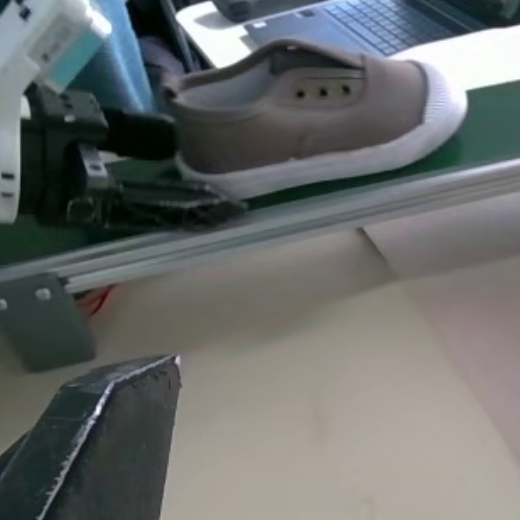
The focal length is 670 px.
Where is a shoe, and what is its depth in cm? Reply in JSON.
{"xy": [301, 113], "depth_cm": 32.6}
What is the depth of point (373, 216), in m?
0.35
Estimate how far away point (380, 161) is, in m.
0.34
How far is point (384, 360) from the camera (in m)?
0.37
